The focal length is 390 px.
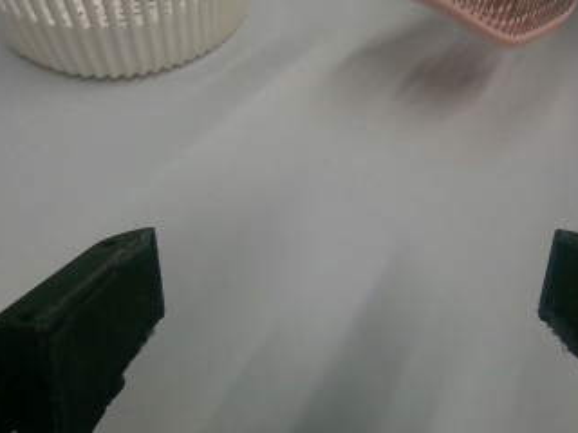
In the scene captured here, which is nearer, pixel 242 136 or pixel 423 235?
pixel 423 235

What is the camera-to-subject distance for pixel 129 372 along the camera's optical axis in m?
0.134

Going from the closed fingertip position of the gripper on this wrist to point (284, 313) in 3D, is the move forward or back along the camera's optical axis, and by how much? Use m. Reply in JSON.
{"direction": "forward", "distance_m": 0.038}

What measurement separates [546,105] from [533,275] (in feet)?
0.466

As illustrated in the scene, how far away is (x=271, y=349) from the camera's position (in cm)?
14.2

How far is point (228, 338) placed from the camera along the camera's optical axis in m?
0.144

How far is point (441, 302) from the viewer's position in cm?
15.8

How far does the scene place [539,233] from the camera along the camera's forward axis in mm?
184

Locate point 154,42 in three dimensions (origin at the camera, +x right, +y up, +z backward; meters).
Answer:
(-0.069, 0.090, -0.208)

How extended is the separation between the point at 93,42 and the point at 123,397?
0.540ft

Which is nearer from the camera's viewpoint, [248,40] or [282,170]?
[282,170]

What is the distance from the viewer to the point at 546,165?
0.701 ft

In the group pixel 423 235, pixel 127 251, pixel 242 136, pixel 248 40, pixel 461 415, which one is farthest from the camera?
pixel 248 40

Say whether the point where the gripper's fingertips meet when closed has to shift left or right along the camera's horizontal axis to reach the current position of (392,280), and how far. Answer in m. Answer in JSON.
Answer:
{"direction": "right", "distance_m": 0.026}

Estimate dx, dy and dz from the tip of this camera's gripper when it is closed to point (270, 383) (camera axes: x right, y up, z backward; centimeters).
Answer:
(-2.4, -5.0, -2.3)

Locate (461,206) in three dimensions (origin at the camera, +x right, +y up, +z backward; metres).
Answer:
(0.086, 0.005, -0.190)

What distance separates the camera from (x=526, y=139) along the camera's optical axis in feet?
0.741

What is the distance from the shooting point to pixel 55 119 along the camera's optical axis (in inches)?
7.91

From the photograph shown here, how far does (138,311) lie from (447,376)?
4.50 inches

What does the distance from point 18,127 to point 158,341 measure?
13.2 centimetres

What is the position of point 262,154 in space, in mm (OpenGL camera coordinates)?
(-13, 31, -199)

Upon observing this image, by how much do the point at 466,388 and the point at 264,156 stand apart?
0.444 feet

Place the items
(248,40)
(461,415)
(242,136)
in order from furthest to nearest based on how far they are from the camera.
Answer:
1. (248,40)
2. (242,136)
3. (461,415)

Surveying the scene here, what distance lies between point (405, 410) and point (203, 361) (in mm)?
72

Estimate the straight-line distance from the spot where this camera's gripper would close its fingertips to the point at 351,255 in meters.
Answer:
0.058

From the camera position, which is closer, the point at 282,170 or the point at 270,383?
the point at 270,383

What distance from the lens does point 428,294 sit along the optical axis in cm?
16.0
